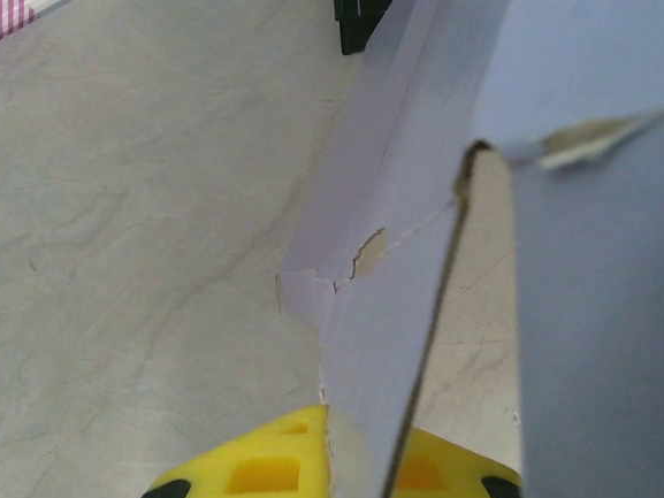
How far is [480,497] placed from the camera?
2.27 inches

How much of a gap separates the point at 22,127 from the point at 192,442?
0.342m

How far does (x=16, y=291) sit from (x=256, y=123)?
25.1 cm

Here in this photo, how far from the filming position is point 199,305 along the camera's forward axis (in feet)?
1.156

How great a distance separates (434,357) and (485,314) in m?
0.047

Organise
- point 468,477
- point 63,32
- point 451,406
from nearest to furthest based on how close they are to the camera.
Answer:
point 468,477 → point 451,406 → point 63,32

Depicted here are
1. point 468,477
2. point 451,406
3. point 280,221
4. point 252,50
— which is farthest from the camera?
point 252,50

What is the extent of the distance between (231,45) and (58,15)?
20.2 cm

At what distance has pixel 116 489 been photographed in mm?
323

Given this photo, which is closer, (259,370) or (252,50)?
(259,370)

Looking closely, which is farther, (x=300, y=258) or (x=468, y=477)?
(x=300, y=258)

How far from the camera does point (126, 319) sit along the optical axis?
0.359m

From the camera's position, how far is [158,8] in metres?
0.445

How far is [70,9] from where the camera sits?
1.522 ft

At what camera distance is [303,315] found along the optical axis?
1.106ft

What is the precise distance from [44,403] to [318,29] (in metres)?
0.389

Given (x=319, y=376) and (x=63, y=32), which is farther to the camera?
(x=63, y=32)

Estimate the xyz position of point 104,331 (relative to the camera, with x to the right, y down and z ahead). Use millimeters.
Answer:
(-183, 67, 359)

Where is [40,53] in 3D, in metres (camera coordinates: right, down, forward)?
(-0.293, -0.197, 0.454)

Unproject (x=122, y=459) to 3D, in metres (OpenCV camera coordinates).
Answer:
(-0.155, 0.156, 0.328)

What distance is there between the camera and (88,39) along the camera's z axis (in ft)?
1.474

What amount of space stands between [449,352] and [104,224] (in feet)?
0.991

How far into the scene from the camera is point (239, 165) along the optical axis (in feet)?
1.252
